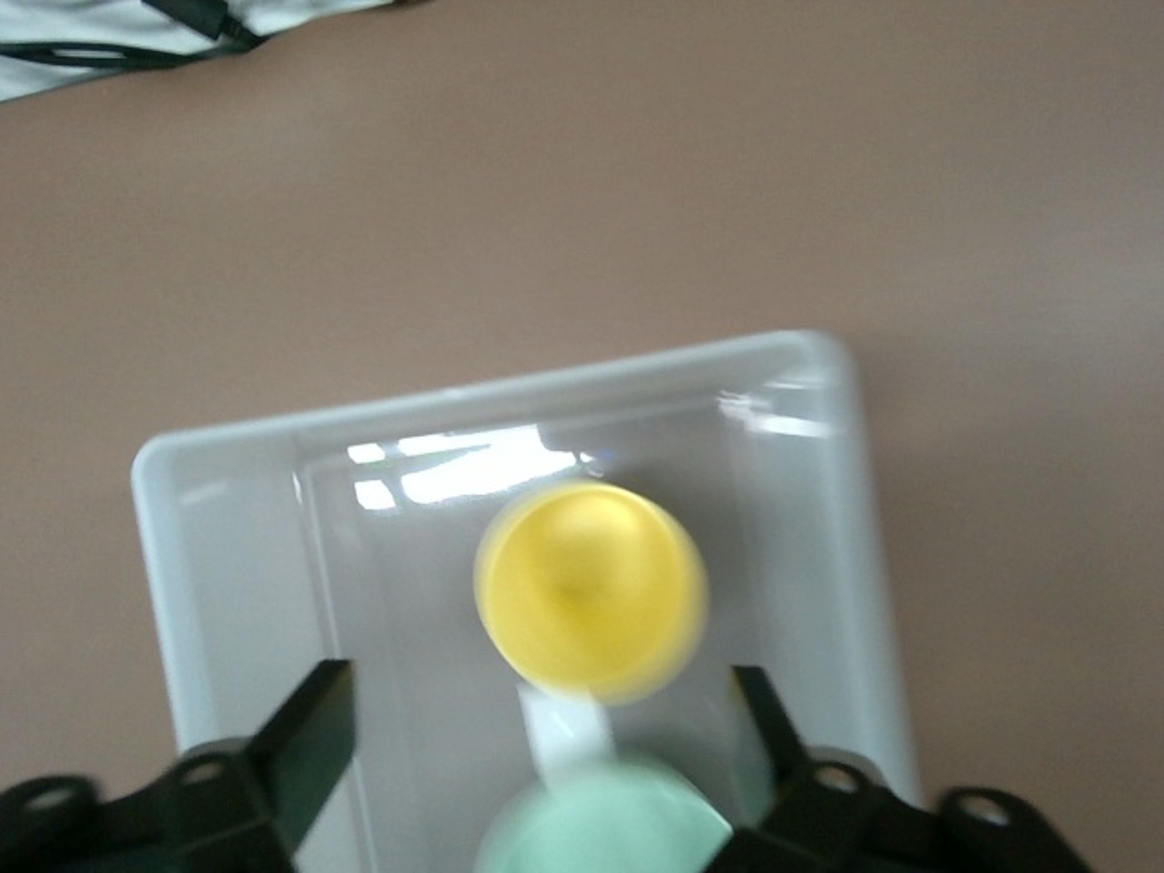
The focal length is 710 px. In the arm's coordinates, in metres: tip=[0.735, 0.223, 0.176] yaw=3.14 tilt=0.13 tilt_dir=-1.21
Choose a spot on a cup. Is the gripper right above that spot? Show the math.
Cup: pixel (592, 593)
Spot straight below the gripper: (577, 608)
Offset right in the picture ~ 0.006 m
Offset up in the picture ~ 0.005 m
Picture right, in the arm's axes = (cos(yaw), sin(yaw)) = (cos(3.14), sin(3.14)) = (-1.000, 0.002)
Picture up, in the arm's axes = (-sin(yaw), cos(yaw)) = (-0.002, -1.000)
Move = offset right * picture right + offset up * picture up = 0.006 * (-1.000, 0.002) + 0.005 * (-0.002, -1.000) = (-0.006, -0.005) m
Goal = tip + move = (0.735, 0.223) + (-0.006, -0.005) = (0.729, 0.218) m
Distance to move = sqrt((-0.006)**2 + (-0.005)**2) = 0.008 m
Lined up (within 0.02 m)? 0.008 < 0.02, so yes
